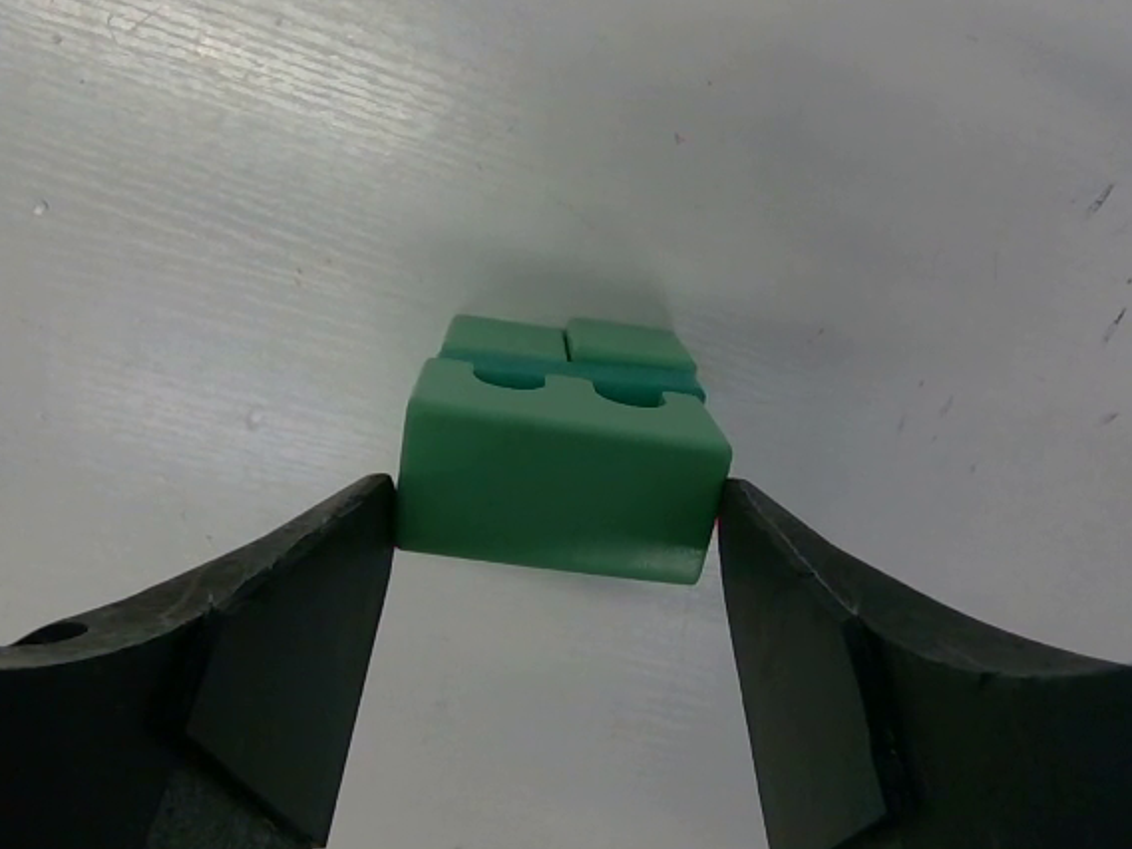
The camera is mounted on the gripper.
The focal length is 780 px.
Test: the notched green block @ (560,476) width greater than 6.3 cm? No.
Tell me the actual length of the notched green block @ (560,476). ~5.8 cm.
i need the depth for the notched green block @ (560,476) ~14.1 cm.
